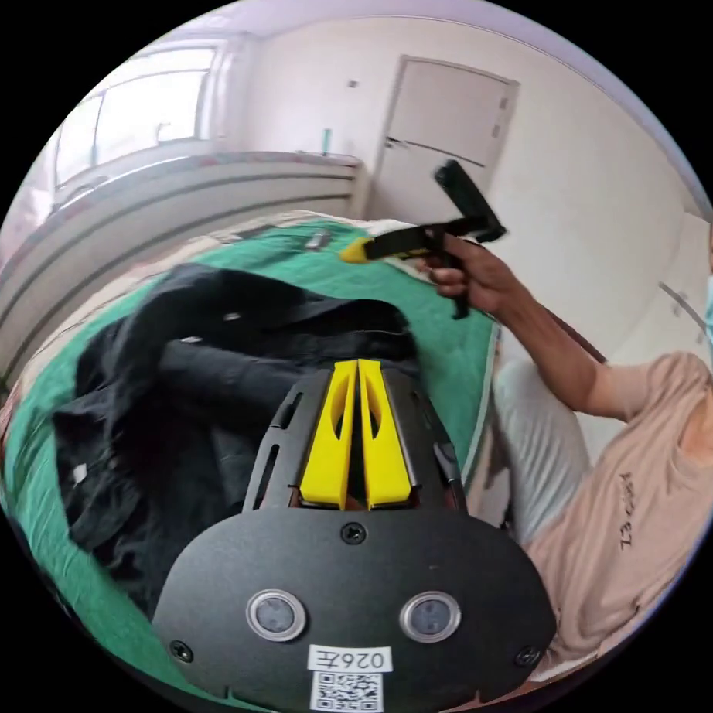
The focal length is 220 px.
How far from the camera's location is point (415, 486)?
6.2cm

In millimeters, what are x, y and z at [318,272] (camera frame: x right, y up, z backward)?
(-93, 208, -516)

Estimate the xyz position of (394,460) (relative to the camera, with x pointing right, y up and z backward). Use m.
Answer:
(0.013, -0.036, -0.070)

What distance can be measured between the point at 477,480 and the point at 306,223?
2.995ft

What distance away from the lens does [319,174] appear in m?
1.575

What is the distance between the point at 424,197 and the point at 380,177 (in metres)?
0.522

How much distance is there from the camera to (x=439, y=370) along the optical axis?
0.366 m

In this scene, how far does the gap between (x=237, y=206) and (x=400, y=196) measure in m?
1.579

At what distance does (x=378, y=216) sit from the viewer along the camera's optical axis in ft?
7.004

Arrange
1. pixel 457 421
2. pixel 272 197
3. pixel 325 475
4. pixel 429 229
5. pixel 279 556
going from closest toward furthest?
pixel 279 556 → pixel 325 475 → pixel 429 229 → pixel 457 421 → pixel 272 197

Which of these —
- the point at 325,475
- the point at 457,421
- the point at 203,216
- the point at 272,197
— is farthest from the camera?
the point at 272,197

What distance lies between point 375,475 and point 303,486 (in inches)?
0.95

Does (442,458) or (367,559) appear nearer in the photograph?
(367,559)

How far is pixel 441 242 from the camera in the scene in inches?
8.13

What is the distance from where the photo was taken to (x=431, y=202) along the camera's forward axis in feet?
5.856

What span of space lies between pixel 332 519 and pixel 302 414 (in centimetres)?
4.6

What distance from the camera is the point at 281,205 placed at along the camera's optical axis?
1472mm

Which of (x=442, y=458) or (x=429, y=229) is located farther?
(x=429, y=229)

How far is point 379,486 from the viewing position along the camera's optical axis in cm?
6.2

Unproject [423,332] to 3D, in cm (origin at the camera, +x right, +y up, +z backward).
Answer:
(13.6, 5.1, -43.1)

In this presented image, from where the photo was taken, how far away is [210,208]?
1.005 m

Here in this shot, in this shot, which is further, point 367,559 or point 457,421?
point 457,421

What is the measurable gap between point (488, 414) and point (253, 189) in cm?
180.5
